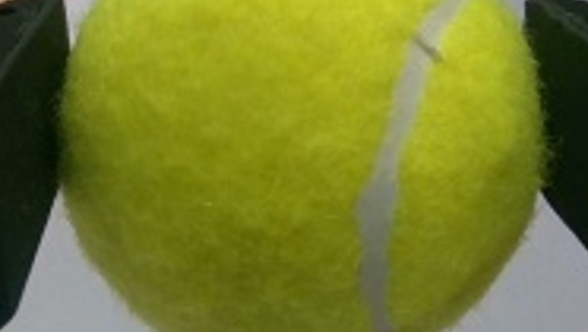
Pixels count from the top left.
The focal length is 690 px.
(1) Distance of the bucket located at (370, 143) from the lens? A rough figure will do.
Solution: Not found.
